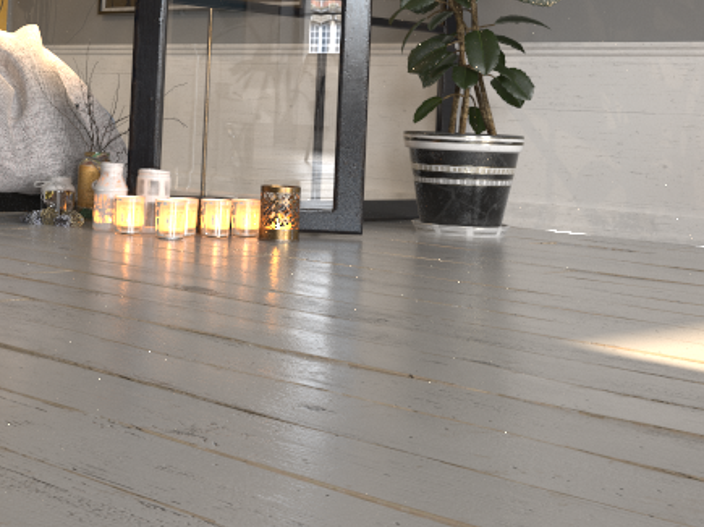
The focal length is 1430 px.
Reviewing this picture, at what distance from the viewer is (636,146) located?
4.41 m

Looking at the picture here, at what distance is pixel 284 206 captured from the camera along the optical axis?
389cm

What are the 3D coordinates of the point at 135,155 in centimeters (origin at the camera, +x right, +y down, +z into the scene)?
(-59, -29, 384)

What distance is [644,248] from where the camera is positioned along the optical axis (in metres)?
4.09

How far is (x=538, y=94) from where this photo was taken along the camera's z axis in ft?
15.2

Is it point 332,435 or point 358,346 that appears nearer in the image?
point 332,435

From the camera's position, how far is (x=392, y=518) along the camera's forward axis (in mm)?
1218

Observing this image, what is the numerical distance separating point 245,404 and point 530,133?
317 centimetres

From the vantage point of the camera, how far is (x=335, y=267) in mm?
3143

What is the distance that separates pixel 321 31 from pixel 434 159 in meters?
0.55

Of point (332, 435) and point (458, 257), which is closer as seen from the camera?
point (332, 435)

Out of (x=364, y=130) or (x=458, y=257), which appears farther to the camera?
(x=364, y=130)

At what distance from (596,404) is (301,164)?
222 cm

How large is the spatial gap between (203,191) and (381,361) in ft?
6.57

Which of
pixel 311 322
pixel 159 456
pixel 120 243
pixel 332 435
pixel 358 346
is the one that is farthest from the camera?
pixel 120 243

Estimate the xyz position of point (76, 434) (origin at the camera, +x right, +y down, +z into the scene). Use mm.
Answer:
(-274, 168, 1444)

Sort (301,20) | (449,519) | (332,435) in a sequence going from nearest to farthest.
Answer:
(449,519), (332,435), (301,20)

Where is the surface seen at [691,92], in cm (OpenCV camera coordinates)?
(100, -51, 427)

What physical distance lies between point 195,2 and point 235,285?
4.40 ft

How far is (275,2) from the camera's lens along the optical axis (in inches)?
151

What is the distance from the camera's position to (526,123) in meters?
4.67

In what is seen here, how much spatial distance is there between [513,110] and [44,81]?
1.54 meters

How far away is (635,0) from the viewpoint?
4382 millimetres
